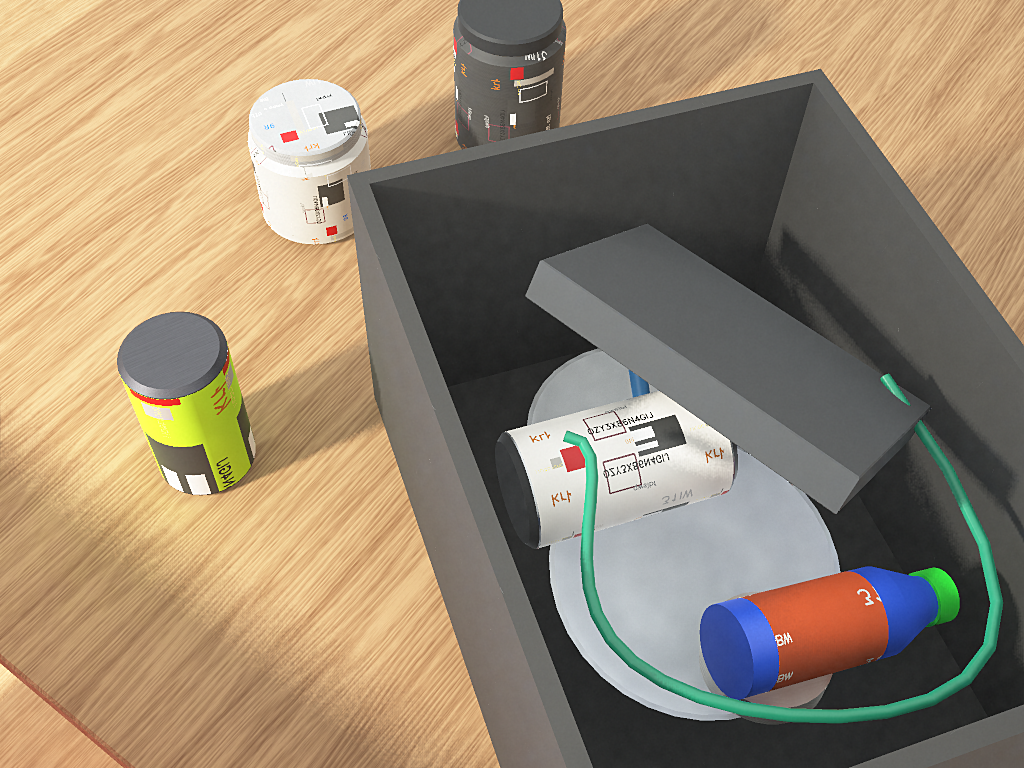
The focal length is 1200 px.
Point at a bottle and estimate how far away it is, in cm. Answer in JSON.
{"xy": [820, 626], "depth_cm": 60.2}
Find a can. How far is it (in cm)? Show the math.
Position in the image: (632, 464)
Edge pixels: (601, 406), (633, 520)
Apparent size = sqrt((633 - 601)**2 + (520 - 406)**2) = 118 px
Actual size ~ 6.5 cm
Distance = focal length * actual size / apparent size = 1200 * 6.5 / 118 = 66.1 cm
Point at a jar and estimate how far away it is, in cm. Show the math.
Position in the image: (307, 158)
Edge pixels: (296, 80), (328, 242)
Apparent size = sqrt((328 - 296)**2 + (242 - 80)**2) = 165 px
Actual size ~ 12.3 cm
Distance = focal length * actual size / apparent size = 1200 * 12.3 / 165 = 89.5 cm
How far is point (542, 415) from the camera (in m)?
0.805
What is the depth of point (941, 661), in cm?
75.0
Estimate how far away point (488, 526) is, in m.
0.552
